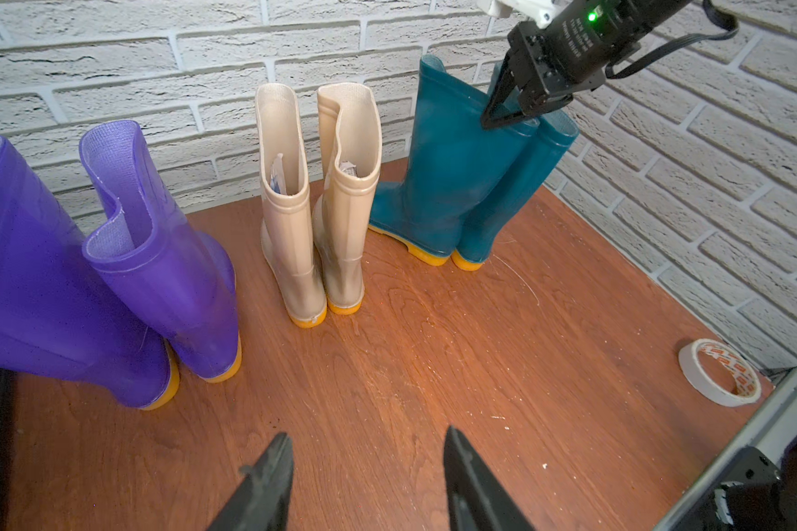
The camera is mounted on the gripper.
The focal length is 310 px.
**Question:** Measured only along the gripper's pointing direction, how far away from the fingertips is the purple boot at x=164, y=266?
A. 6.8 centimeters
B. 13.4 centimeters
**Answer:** B. 13.4 centimeters

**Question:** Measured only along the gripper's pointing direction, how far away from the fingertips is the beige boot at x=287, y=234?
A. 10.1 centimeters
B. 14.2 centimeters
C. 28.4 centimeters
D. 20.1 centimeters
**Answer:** D. 20.1 centimeters

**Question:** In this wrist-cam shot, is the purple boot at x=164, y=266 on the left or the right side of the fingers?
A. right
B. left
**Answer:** B. left

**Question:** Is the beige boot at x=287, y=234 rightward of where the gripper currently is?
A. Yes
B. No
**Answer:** B. No

